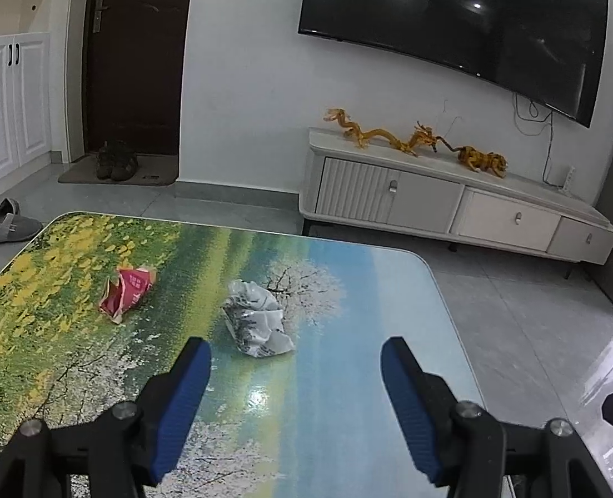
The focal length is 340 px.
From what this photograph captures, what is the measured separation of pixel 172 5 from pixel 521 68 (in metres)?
1.97

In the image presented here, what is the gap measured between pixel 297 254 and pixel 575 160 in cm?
191.1

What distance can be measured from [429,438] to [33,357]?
0.34 m

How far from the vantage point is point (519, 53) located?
44.87 inches

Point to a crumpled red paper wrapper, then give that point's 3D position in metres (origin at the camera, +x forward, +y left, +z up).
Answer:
(126, 293), at (0.305, 0.179, -0.044)

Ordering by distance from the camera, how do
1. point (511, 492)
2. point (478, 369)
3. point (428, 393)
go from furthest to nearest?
point (478, 369), point (511, 492), point (428, 393)

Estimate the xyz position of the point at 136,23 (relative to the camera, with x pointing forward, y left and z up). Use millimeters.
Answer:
(1627, 1072, 1448)

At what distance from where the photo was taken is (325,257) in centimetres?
46.0

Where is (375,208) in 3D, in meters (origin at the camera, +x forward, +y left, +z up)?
(1.305, -0.269, 0.159)

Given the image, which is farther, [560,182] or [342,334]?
[560,182]

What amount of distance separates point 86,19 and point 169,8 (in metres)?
0.63

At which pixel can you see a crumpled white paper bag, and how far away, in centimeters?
(259, 317), 29.5 centimeters

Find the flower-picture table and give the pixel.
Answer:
(345,434)

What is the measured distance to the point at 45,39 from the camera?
1.36 m

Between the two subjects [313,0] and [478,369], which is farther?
[313,0]

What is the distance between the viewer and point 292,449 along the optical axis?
0.23 meters

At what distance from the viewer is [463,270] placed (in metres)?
1.41

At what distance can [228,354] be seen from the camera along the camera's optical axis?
29.7 cm

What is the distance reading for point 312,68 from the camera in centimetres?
129.3

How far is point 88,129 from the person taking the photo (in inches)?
77.78
